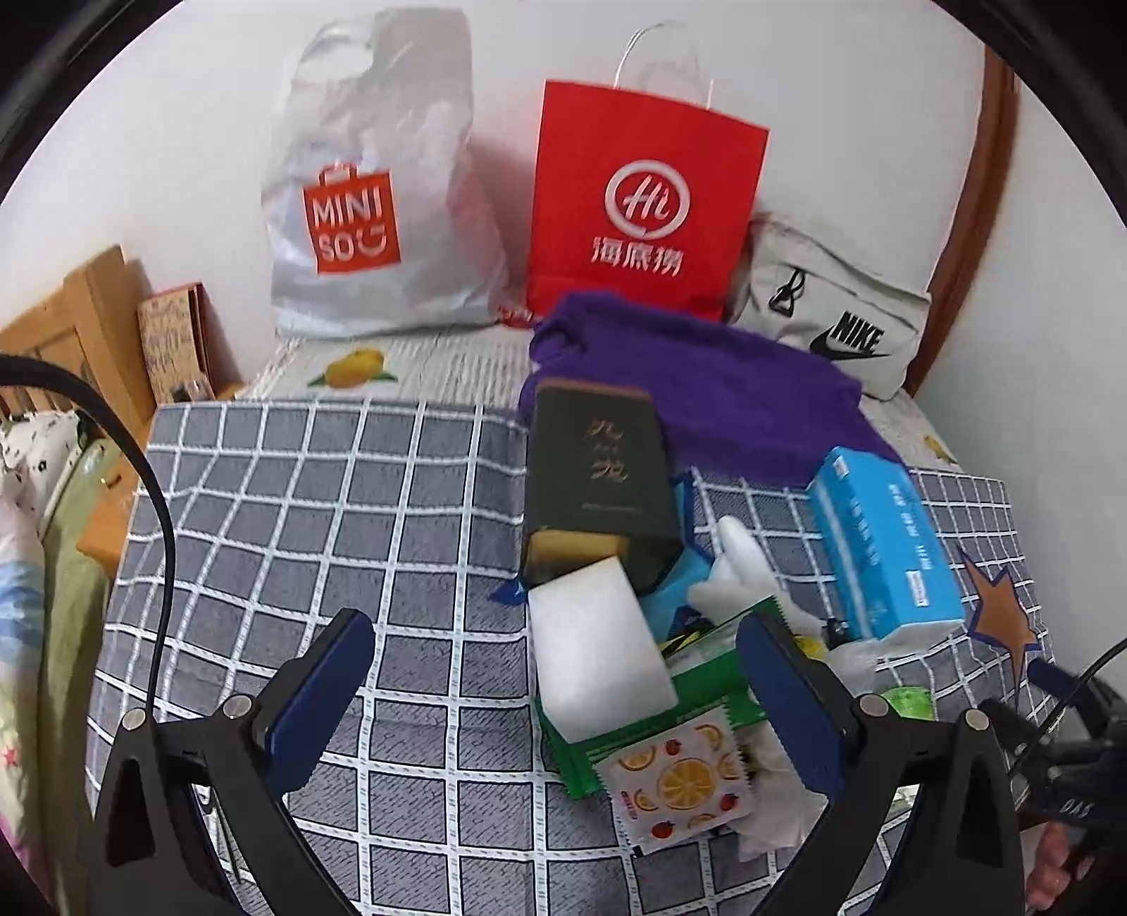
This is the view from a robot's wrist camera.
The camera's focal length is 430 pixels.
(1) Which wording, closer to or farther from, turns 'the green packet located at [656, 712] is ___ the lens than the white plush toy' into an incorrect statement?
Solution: farther from
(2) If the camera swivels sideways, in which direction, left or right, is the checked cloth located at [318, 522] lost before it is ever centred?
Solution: right
